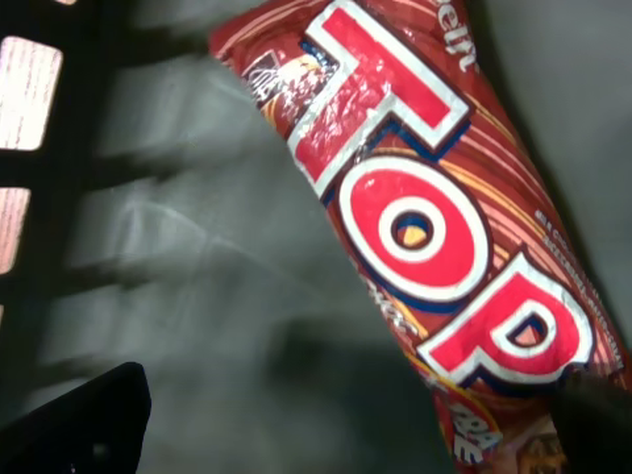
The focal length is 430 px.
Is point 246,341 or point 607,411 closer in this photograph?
point 607,411

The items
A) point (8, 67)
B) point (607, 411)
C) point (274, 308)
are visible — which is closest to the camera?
point (607, 411)

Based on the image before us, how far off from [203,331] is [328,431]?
1.82 inches

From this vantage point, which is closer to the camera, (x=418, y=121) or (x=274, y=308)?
(x=418, y=121)

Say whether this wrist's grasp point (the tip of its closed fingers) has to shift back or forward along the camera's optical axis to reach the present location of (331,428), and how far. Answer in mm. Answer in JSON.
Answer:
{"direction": "forward", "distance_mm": 25}

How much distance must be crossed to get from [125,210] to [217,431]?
0.235 feet

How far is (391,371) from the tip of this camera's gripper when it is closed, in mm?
22

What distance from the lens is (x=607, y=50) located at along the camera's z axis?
0.084 meters

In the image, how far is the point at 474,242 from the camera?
79mm

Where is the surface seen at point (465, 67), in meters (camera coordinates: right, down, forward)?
(0.029, -0.032, 0.079)

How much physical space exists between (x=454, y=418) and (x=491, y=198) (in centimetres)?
4.8

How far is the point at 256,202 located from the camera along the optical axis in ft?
0.379

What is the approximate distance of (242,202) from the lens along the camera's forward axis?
0.383 ft

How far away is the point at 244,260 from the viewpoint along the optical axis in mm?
120

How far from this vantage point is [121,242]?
12.9 centimetres

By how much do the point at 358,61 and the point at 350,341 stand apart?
70 millimetres

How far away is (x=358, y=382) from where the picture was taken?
0.115 meters

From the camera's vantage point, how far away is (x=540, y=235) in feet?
0.258

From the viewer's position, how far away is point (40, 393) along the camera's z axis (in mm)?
145

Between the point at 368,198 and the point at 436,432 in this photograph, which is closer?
the point at 368,198

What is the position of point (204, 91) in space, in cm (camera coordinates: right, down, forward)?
(-2.9, -3.8, 11.4)

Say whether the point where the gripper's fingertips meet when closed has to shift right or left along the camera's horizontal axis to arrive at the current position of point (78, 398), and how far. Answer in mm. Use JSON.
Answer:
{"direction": "left", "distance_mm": 49}

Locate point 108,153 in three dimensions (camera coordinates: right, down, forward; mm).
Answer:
(-57, -23, 121)

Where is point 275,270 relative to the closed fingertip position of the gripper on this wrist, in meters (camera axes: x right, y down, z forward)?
(-0.017, -0.025, 0.022)

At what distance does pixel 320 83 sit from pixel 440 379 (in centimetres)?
6.5

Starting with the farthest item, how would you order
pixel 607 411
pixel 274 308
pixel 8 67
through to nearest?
pixel 274 308 > pixel 8 67 > pixel 607 411

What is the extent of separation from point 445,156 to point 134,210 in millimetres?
90
